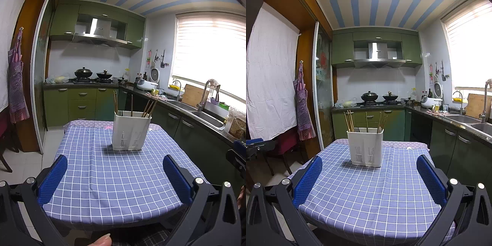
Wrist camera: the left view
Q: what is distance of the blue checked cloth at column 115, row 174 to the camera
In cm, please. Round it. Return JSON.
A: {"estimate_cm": 37}
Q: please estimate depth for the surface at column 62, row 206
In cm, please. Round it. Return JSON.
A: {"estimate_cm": 22}
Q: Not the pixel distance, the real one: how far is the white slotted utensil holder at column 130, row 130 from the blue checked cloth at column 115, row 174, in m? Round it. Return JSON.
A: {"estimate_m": 0.18}
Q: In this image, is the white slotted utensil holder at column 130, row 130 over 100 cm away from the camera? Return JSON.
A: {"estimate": false}
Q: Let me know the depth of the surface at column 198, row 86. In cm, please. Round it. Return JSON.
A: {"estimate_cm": 133}
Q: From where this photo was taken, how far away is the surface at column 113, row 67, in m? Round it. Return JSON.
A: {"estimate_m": 2.33}
